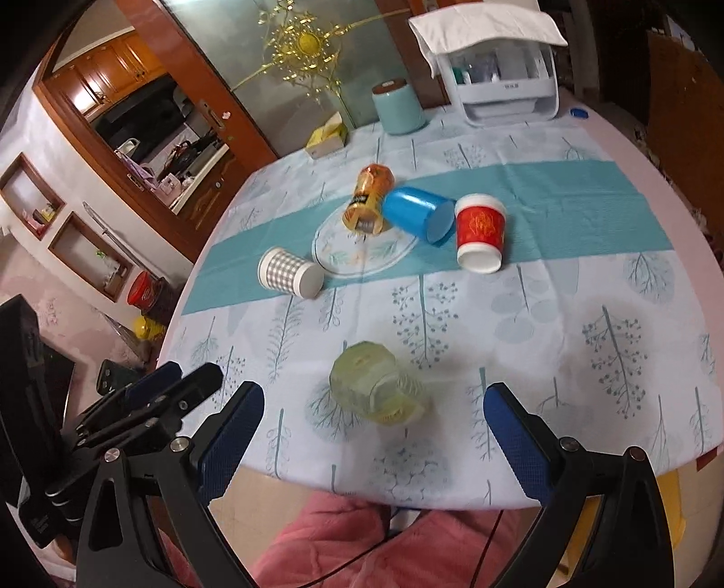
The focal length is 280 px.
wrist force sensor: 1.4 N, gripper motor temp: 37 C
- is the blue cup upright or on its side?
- on its side
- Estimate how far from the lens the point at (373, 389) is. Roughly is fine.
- Around 8in.
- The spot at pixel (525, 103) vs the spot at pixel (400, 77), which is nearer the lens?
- The spot at pixel (525, 103) is nearer.
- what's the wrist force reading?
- 1.4 N
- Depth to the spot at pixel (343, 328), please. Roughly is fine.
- It's roughly 15in from the lens.
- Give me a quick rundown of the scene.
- A gripper is positioned over a table covered with a pale cloth printed with plants and a teal band. Several cups and an orange bottle-like item sit on it, with a white organizer and a teal canister toward the back. A kitchen with wooden cabinets shows through a doorway on the left.
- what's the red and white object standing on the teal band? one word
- Cup
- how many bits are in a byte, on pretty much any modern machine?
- 8 bits
